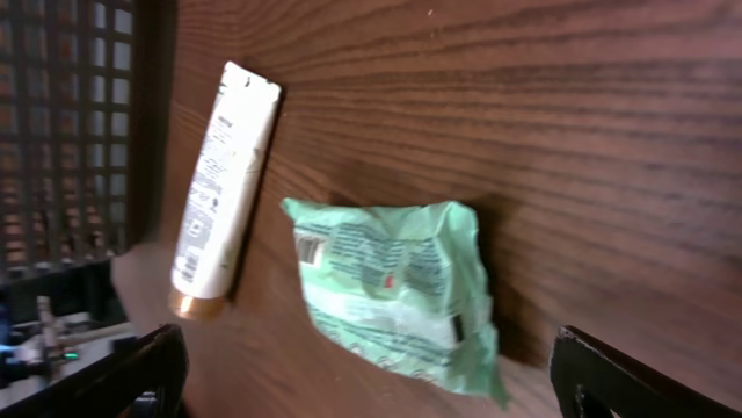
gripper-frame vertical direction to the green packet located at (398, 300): Down
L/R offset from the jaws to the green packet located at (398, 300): Right: 12mm
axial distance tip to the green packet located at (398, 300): 48mm
